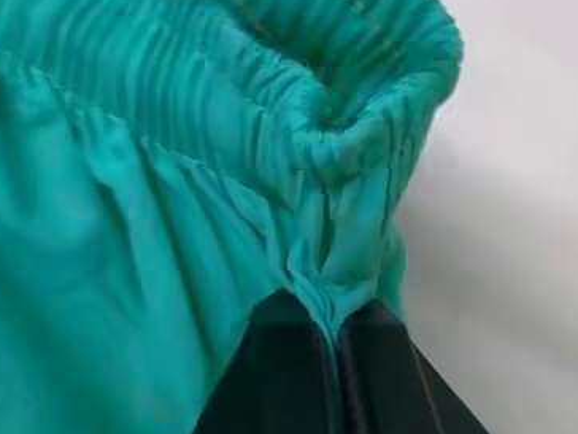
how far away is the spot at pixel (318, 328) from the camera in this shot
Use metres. 0.077 metres.
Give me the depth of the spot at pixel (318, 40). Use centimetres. 9.5 centimetres.
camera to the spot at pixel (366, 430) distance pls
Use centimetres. 6.5 centimetres.
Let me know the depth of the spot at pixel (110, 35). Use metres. 0.109 metres.
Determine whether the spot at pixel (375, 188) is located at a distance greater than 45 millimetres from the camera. Yes.
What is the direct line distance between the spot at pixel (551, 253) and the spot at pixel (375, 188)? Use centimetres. 8.5 centimetres.
